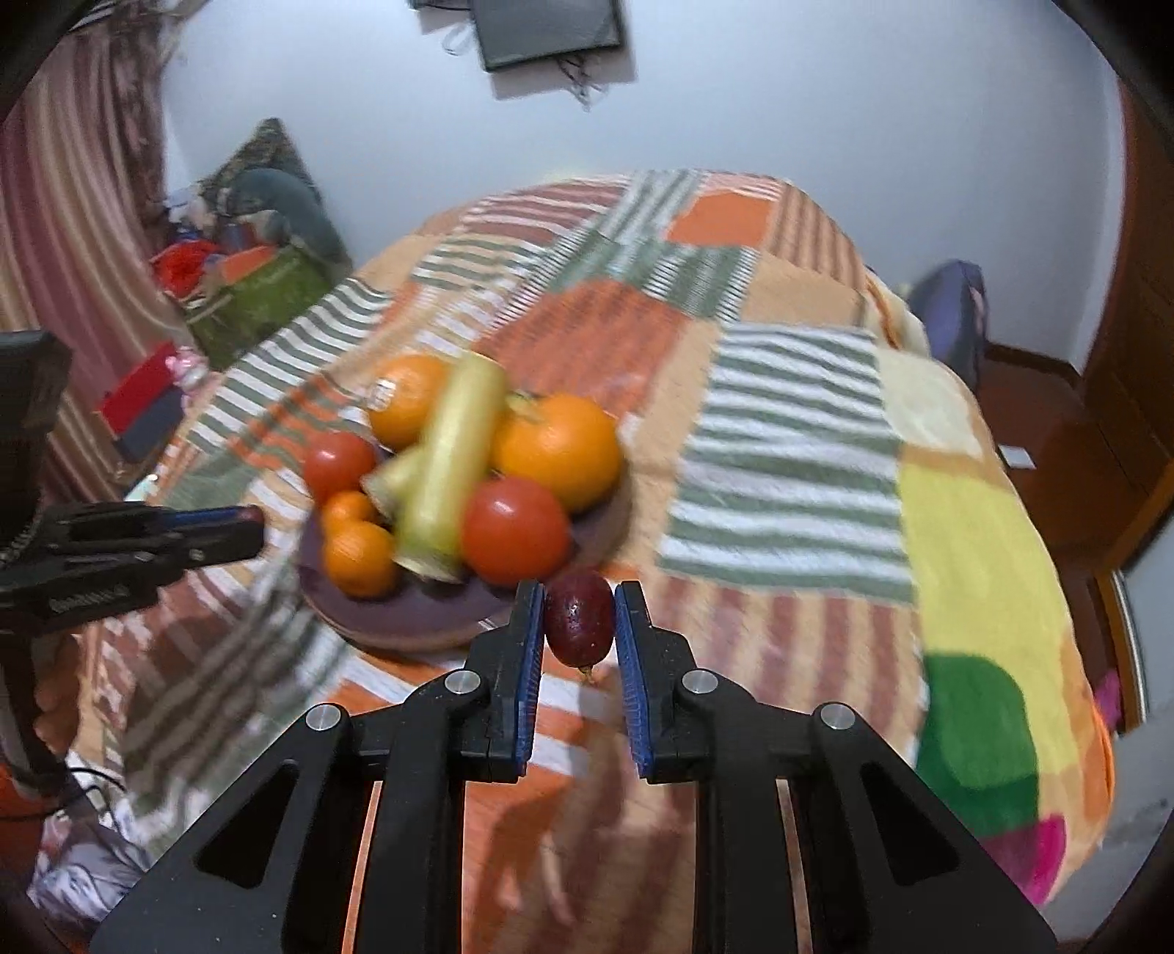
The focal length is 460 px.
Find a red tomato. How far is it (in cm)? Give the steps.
Position in the image: (515, 534)
Opposite edges: (462, 531), (570, 531)
Size in pixels = 570 − 462 = 108 px
Actual size ≈ 4.4 cm
Distance = focal length × actual size ÷ size in pixels = 460 × 4.4 ÷ 108 = 18.7 cm
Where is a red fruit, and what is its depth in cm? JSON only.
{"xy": [580, 607], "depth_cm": 10.4}
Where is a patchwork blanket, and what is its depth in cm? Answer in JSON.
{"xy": [833, 531], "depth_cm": 19.8}
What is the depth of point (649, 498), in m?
0.23
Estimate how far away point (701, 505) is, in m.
0.23
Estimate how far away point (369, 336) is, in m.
0.45
